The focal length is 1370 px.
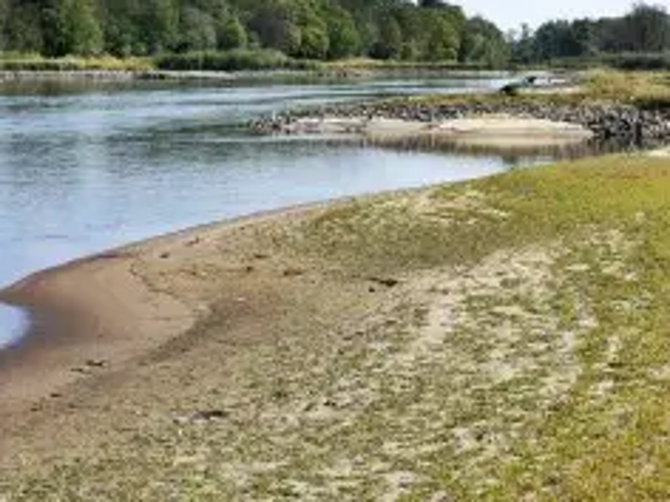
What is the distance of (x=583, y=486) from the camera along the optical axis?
371 inches

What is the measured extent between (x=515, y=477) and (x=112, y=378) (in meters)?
6.44

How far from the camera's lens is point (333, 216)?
2533 cm

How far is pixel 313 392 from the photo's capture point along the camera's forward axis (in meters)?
13.1

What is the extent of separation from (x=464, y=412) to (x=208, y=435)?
2229 millimetres

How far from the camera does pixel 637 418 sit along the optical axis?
11017 mm

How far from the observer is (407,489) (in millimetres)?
9851

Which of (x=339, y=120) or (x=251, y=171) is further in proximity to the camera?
(x=339, y=120)

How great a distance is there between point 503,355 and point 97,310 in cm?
801

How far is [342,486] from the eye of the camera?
1005cm

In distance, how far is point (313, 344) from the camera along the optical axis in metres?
15.4

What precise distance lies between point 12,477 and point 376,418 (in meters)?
3.06

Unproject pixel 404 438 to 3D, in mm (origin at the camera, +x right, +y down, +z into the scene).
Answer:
(573, 1538, 11181)

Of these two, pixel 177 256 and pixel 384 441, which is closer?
pixel 384 441

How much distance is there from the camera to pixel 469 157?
155 feet

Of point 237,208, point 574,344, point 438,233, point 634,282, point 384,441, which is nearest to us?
point 384,441

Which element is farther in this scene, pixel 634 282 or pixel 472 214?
pixel 472 214

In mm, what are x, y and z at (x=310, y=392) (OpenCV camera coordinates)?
(-227, 1363, 13132)

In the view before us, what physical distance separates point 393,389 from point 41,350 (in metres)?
6.25

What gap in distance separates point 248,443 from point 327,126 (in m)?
49.3

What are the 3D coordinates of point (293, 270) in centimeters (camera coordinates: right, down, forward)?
(-62, 31, 2109)

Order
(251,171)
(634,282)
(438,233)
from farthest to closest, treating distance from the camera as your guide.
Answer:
(251,171), (438,233), (634,282)

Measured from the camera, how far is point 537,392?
12.2 metres
